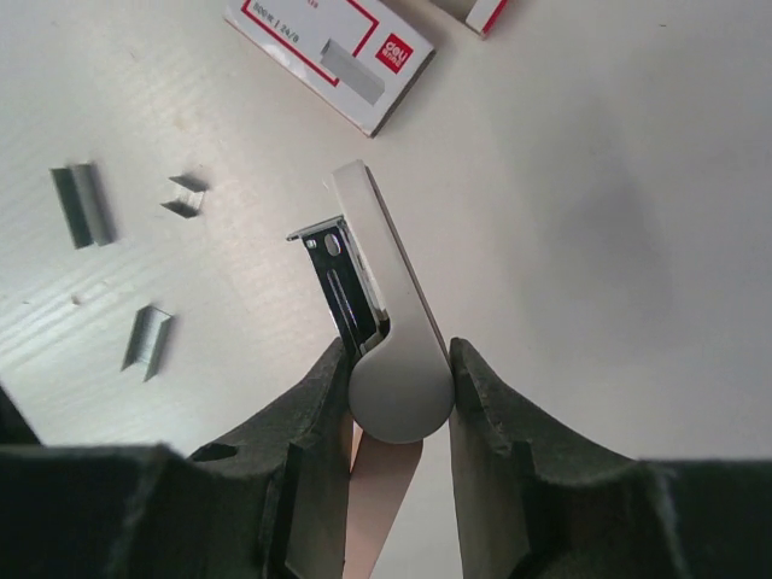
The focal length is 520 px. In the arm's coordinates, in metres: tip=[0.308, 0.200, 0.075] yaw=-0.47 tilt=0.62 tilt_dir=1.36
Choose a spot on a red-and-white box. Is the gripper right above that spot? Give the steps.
Red-and-white box: pixel (343, 42)
Where the gripper would land: (403, 349)
Error right in the picture ≈ -0.030 m
Error up in the picture ≈ 0.090 m
Picture right, in the arm's axes = (cos(yaw), sin(yaw)) = (cos(-0.47), sin(-0.47)) = (0.892, -0.453)
Picture up, in the arm's axes = (-sin(yaw), cos(yaw)) = (0.453, 0.892)
Move = error right × picture right + error up × picture up = -0.030 × (0.892, -0.453) + 0.090 × (0.453, 0.892) = (0.014, 0.094) m
Goal = tip + move = (0.308, 0.200) + (0.014, 0.094) = (0.322, 0.294) m
Distance to move = √(0.014² + 0.094²) = 0.095 m
Lined up (within 0.02 m)? 0.095 ≥ 0.02, so no
